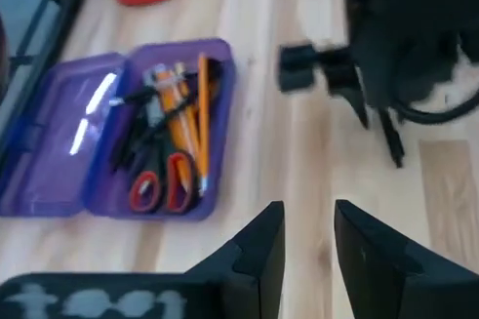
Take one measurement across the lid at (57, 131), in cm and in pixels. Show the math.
Real span ~ 21.2 cm
Opposite edges: (33, 215), (78, 60)
Span in pixels = sqrt((78 - 33)**2 + (215 - 60)**2) = 161 px
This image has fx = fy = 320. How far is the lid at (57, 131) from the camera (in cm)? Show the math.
Distance = focal length * real span / span in pixels = 320 * 21.2 / 161 = 42.1 cm
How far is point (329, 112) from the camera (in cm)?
35.2
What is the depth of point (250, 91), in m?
0.382
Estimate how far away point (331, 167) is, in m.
0.326
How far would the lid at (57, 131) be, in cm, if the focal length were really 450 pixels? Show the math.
Distance = focal length * real span / span in pixels = 450 * 21.2 / 161 = 59.3 cm
